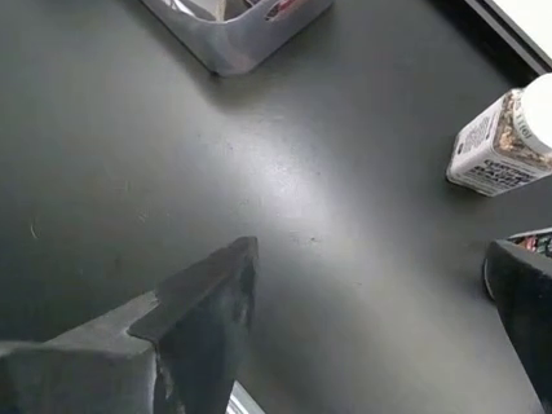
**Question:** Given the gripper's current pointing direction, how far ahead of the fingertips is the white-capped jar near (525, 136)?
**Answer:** Something like 12.2 centimeters.

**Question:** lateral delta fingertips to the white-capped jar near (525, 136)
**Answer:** 9.1 centimeters right to line up with the white-capped jar near (525, 136).

